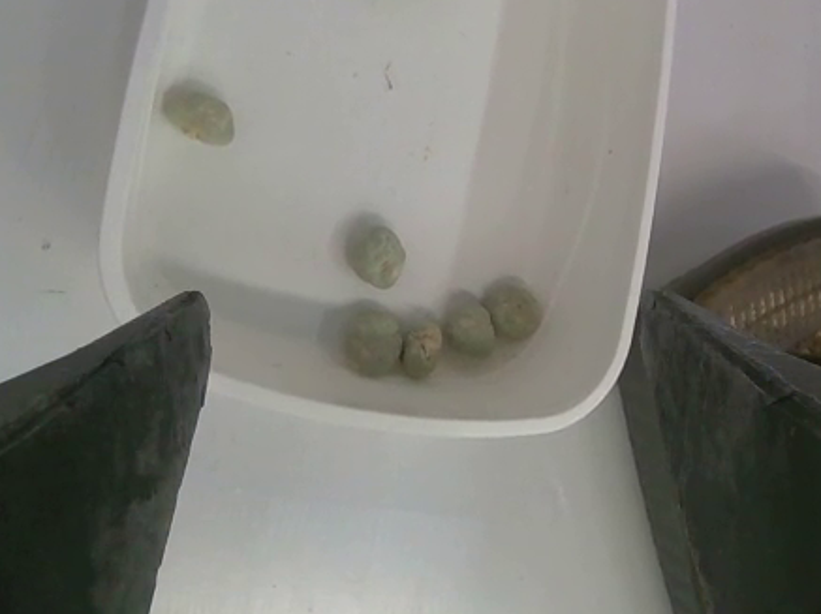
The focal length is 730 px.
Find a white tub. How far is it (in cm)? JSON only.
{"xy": [472, 102], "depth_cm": 45.4}
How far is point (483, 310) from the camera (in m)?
0.431
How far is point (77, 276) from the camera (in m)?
0.348
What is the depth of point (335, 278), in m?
0.405
